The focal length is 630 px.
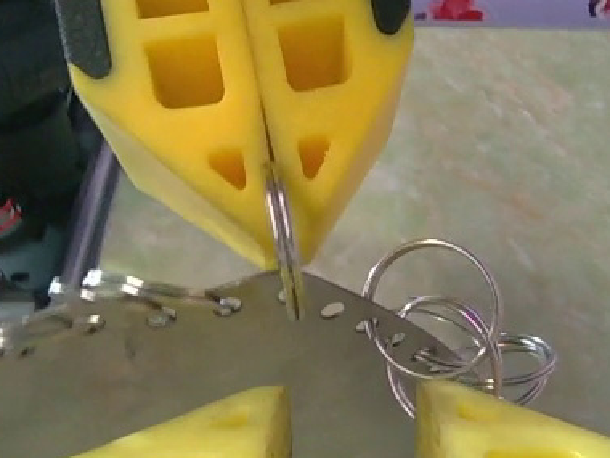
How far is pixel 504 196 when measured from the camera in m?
0.445

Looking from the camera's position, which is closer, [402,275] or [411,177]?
[402,275]

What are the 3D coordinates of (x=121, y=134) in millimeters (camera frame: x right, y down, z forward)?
(-26, -14, 90)

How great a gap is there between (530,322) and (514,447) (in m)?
0.322

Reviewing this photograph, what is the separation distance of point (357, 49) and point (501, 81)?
19.60 inches

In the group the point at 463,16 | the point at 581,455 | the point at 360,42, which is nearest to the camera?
the point at 581,455

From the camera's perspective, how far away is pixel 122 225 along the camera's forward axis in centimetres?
41.8

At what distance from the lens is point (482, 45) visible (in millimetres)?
587

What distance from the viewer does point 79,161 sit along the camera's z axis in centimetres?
42.9

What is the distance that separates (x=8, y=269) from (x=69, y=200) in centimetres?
6.1

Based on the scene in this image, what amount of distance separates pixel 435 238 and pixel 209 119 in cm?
34.3

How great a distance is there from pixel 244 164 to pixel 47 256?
13.12 inches

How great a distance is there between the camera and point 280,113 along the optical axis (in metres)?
0.090

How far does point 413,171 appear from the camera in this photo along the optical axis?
0.461 metres

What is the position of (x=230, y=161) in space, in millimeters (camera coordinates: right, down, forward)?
(-11, -10, 91)

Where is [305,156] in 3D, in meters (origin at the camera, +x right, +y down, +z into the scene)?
(0.000, -0.011, 0.092)

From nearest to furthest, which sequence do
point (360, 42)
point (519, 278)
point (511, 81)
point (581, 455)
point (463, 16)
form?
point (581, 455)
point (360, 42)
point (519, 278)
point (511, 81)
point (463, 16)

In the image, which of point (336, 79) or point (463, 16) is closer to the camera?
point (336, 79)

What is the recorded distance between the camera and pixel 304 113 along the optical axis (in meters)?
0.090

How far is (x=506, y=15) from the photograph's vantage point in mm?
701

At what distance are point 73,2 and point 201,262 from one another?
0.316 m

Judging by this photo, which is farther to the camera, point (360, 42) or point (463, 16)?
point (463, 16)

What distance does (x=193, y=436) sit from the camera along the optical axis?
78 millimetres
